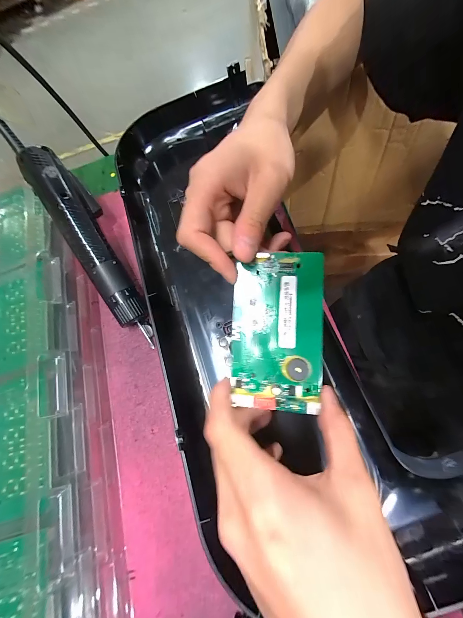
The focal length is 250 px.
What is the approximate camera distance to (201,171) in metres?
0.161

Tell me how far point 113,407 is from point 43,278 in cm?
14.7

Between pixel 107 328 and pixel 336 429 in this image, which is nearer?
pixel 336 429

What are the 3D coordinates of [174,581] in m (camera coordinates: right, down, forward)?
(-0.043, 0.206, 0.190)

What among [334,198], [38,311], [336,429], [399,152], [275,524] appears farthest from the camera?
[334,198]

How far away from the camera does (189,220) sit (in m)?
0.165

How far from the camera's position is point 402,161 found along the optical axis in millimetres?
392

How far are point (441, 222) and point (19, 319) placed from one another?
45.3 centimetres

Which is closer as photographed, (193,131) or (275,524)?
(275,524)

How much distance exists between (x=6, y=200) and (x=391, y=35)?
0.435m

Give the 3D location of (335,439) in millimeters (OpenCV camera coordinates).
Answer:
(59, 73, 141)

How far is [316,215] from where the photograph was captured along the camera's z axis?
0.483m

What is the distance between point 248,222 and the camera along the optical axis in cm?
16.9

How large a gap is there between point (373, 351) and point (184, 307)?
30.5 centimetres

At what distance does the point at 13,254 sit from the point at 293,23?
63.0 cm

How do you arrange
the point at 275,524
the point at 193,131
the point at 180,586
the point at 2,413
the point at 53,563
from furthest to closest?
the point at 193,131
the point at 2,413
the point at 180,586
the point at 53,563
the point at 275,524

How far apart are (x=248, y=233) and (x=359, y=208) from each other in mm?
390

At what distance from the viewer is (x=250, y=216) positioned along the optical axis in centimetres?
17.0

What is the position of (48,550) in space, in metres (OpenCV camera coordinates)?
(-0.123, 0.161, 0.168)

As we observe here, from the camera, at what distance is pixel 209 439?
0.447 feet

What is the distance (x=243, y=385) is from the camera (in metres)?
0.173

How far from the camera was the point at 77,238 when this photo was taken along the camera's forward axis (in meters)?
0.243
